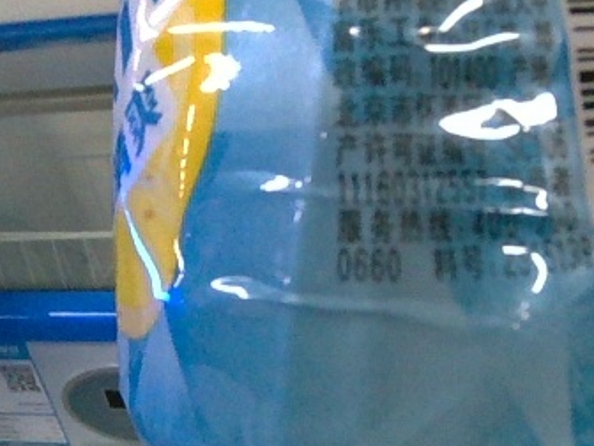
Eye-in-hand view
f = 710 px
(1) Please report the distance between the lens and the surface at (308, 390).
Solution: Approx. 6.3 cm
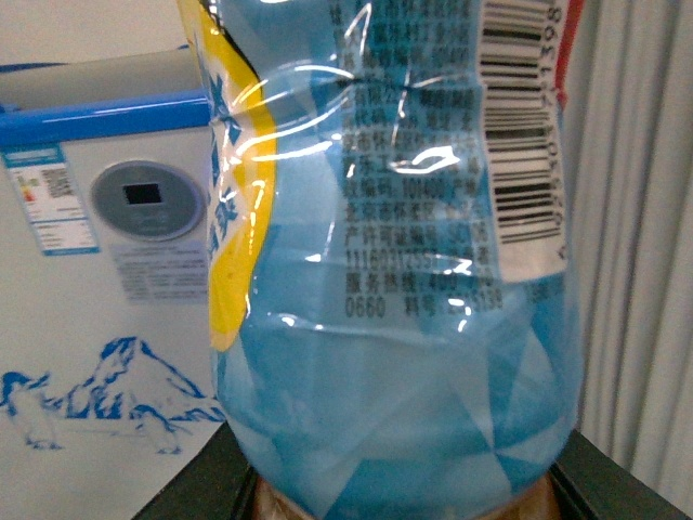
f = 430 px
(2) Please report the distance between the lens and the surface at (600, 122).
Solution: Approx. 44.6 cm
